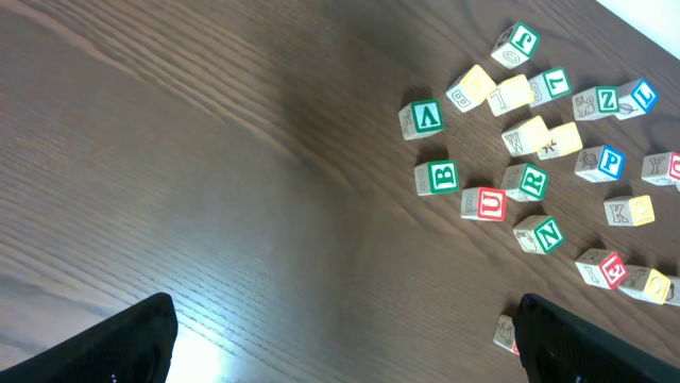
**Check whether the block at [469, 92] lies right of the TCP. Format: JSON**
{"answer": true}

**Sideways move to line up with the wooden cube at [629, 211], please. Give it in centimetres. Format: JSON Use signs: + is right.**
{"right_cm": 31.3}

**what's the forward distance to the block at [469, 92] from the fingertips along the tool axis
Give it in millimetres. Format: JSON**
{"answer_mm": 276}

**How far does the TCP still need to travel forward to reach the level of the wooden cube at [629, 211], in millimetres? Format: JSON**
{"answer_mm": 255}

